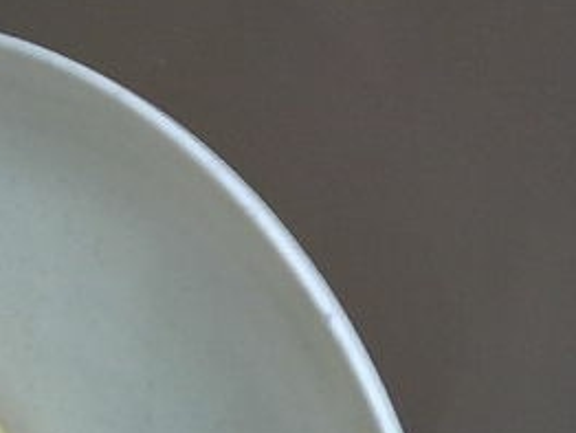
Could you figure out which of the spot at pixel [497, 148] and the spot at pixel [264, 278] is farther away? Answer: The spot at pixel [497, 148]
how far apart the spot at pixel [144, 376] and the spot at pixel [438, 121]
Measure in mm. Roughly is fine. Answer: Roughly 79 millimeters
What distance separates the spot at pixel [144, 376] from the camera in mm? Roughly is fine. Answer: Roughly 186 millimeters
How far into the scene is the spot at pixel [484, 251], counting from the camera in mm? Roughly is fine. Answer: Roughly 210 millimeters
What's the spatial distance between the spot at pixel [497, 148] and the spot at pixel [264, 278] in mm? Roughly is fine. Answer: Roughly 64 millimeters
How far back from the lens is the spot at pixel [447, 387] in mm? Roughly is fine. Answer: Roughly 216 millimeters
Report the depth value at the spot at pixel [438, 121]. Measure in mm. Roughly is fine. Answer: Roughly 212 millimeters
